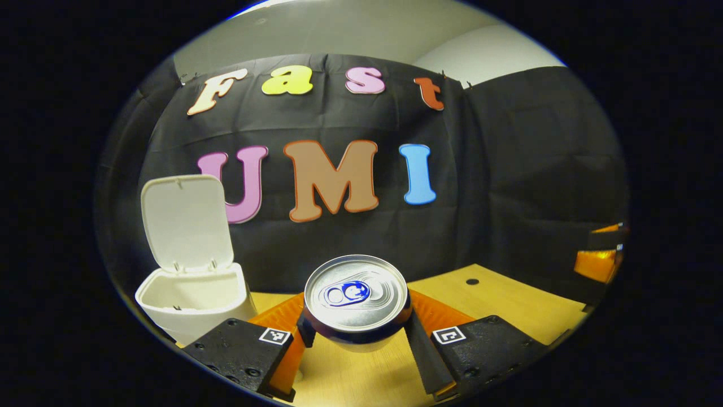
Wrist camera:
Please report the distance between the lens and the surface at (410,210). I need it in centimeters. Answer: Around 67.3 cm.
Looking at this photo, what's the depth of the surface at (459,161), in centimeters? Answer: Around 71.0 cm.
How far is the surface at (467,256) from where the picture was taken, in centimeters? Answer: Around 72.9 cm.
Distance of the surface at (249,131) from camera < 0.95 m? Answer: Yep.
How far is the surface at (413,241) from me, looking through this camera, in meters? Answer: Around 0.680 m.
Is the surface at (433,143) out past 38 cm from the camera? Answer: Yep.
